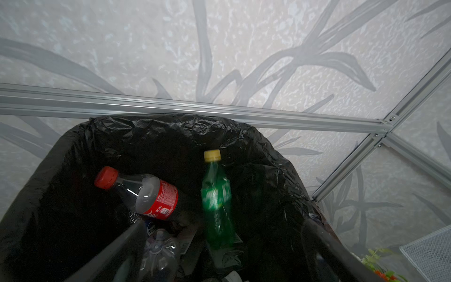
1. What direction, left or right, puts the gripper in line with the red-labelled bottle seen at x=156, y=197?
left
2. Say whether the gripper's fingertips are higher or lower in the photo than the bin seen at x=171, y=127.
lower
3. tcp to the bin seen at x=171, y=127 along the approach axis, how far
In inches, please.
7.1 in
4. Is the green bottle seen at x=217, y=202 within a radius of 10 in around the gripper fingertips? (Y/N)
Y
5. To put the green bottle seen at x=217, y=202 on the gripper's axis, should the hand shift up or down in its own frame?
down
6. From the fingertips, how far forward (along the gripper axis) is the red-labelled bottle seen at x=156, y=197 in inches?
5.6 in
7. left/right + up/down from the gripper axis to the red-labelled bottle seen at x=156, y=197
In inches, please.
left by 4.5 in / down by 4.6 in
